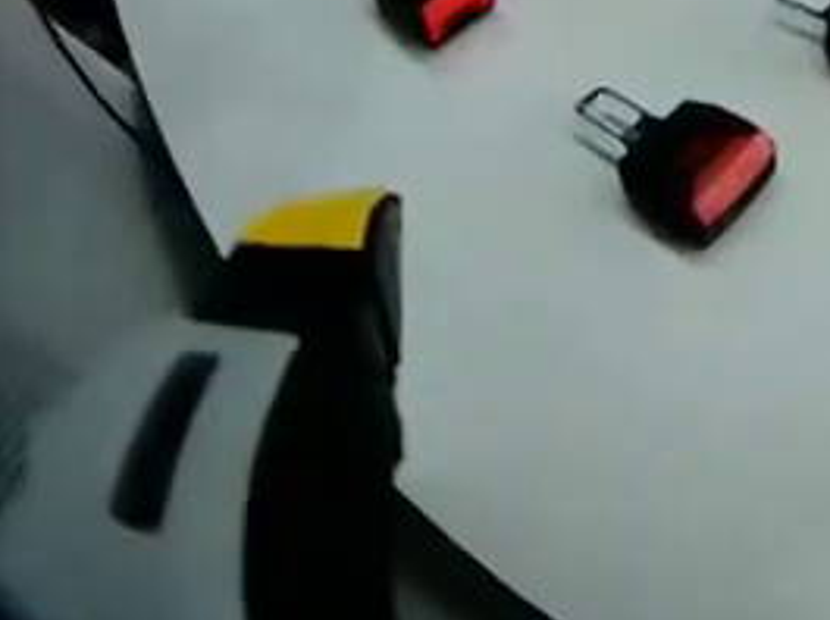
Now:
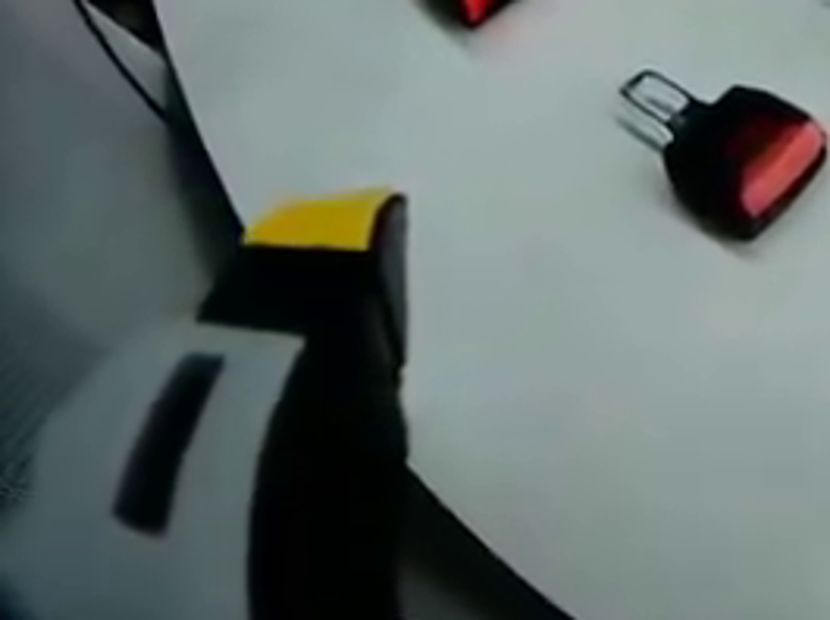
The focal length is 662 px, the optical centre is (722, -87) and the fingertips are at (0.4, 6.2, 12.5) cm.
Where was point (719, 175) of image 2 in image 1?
[671, 186]
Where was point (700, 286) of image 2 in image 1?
[660, 297]
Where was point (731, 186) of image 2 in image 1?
[683, 195]
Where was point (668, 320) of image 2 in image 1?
[628, 328]
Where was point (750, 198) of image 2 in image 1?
[701, 207]
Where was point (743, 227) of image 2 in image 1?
[697, 235]
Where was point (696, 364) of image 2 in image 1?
[657, 369]
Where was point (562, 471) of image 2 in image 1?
[534, 476]
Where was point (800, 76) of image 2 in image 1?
[749, 91]
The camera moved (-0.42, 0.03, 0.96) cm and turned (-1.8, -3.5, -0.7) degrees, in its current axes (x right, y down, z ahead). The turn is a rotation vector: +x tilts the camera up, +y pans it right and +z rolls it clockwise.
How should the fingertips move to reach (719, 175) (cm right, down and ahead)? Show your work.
Match in image 1: (671, 186)
Lens distortion: too large to triangulate
Depth ≈ 21.7 cm
Right of the camera ≈ -0.1 cm
Down from the camera ≈ 9.1 cm
Offset = (right, down, depth) - fingertips = (-0.1, 9.1, 21.7) - (0.4, 6.2, 12.5) = (-0.5, 2.9, 9.2) cm
Would the fingertips close on that exact spot? no
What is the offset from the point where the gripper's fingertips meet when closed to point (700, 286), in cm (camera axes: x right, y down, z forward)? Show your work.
Match in image 1: (660, 297)
Lens distortion: too large to triangulate
Depth ≈ 20.3 cm
Right of the camera ≈ -0.8 cm
Down from the camera ≈ 12.9 cm
Offset = (right, down, depth) - fingertips = (-0.8, 12.9, 20.3) - (0.4, 6.2, 12.5) = (-1.2, 6.7, 7.8) cm
Would the fingertips close on that exact spot? no
